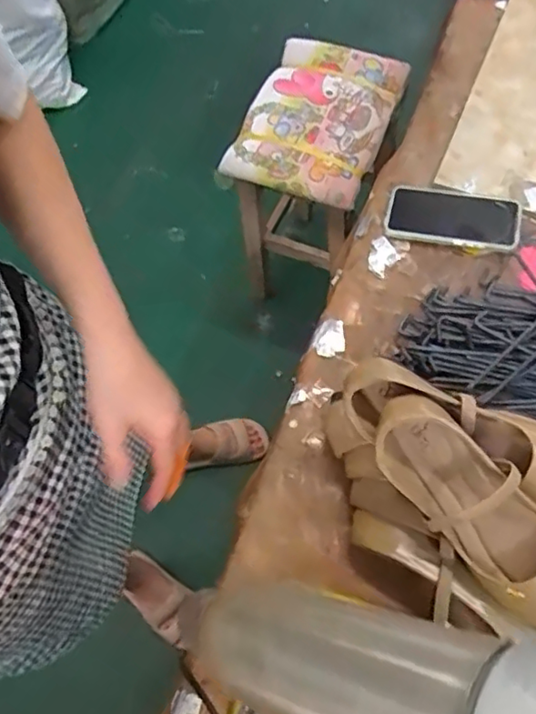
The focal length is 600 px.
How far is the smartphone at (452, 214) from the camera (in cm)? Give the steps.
Edge pixels: (387, 209), (520, 225)
Real size across the line of sight ~ 17.0 cm
Apparent size = sqrt((520 - 387)**2 + (225 - 209)**2) = 134 px
Distance from the camera = focal length * real size / apparent size = 600 * 17.0 / 134 = 76.1 cm
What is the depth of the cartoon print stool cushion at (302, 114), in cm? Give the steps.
Edge pixels: (345, 46), (284, 193)
Real size across the line of sight ~ 29.1 cm
Apparent size = sqrt((345 - 284)**2 + (193 - 46)**2) = 159 px
Distance from the camera = focal length * real size / apparent size = 600 * 29.1 / 159 = 109.8 cm
